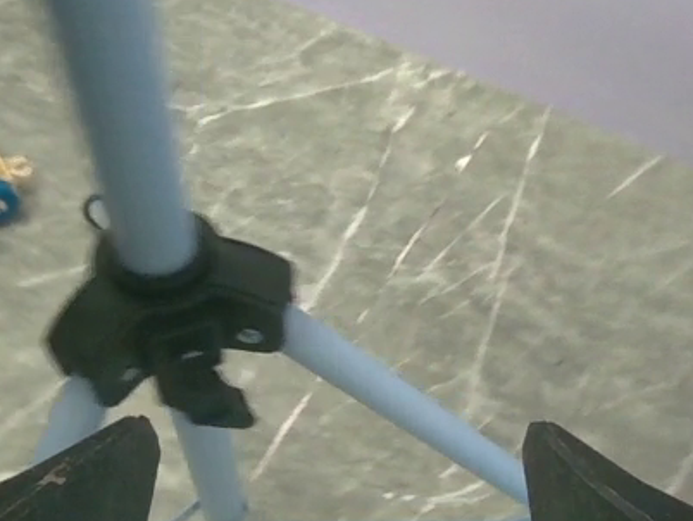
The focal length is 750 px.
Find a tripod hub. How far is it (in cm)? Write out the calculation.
Position in the image: (140, 328)
Edges: (83, 286), (264, 353)
Span in pixels = √((264 − 83)² + (353 − 286)²) = 193 px
Physical span ≈ 5.0 cm
Depth = focal length × physical span ÷ span in pixels = 750 × 5.0 ÷ 193 = 19.4 cm
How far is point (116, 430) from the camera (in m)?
0.132
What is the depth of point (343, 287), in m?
0.479
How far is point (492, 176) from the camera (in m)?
0.540
